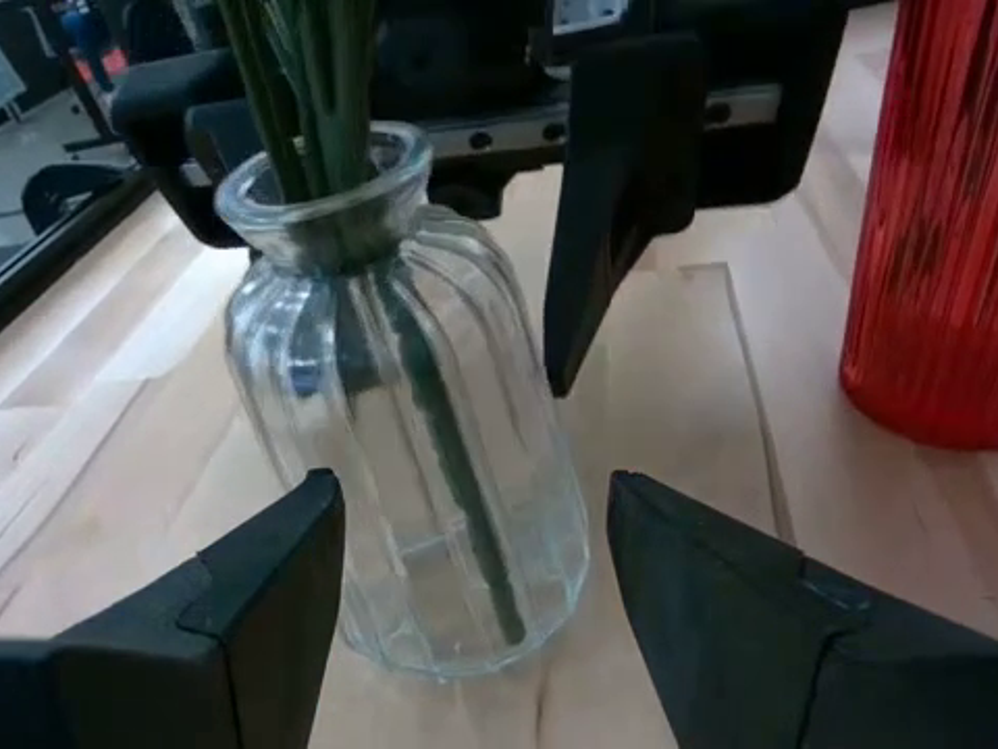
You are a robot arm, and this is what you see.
Input: Relative to the gripper, how far over to the left or right is the ribbed red vase located at (959, 354)? Answer in centimetres.
Output: 11.5 cm right.
Input: How far does the hand need to go straight ahead to be even with the ribbed red vase located at (959, 354)? Answer in centimetres.
Output: Roughly 5.1 cm.
Input: How big a vertical shift, in the gripper's own frame, aims the gripper at the ribbed red vase located at (959, 354)? Answer in centimetres.
Output: 0.8 cm up.
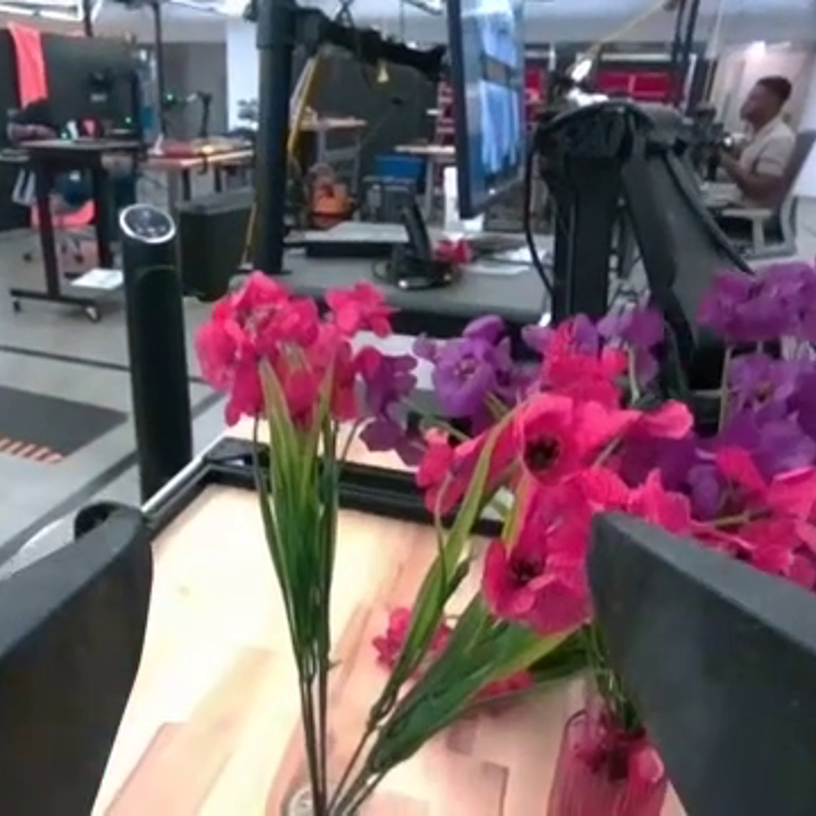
Input: Relative to the gripper, how far over to the left or right is the red vase located at (610, 783)? Answer in centimetres.
Output: 13.5 cm right.
Input: How far does the hand need to go straight ahead to be even with the red vase located at (610, 783)? Answer in centimetres.
Output: Roughly 17.4 cm.
Input: How big a vertical shift, in the gripper's own frame, aims the gripper at the red vase located at (610, 783)? Answer in centimetres.
Output: 23.1 cm down.
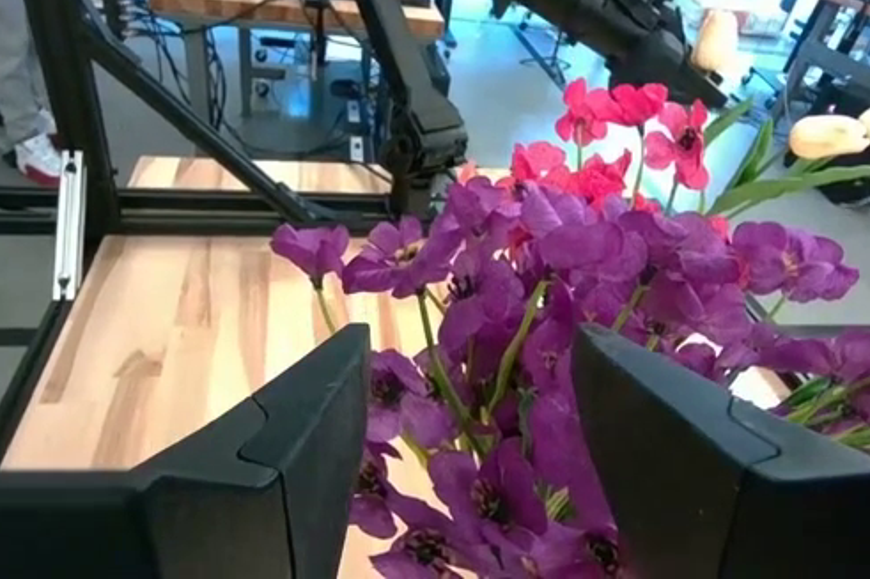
Input: Relative to the gripper, how far over to the left or right is the green stem located at (543, 285)? Answer in centimetres.
Output: 1.8 cm right.
Input: How far does the hand need to go straight ahead to be even with the green stem located at (543, 285)? Answer in centimetres.
Output: Roughly 4.1 cm.
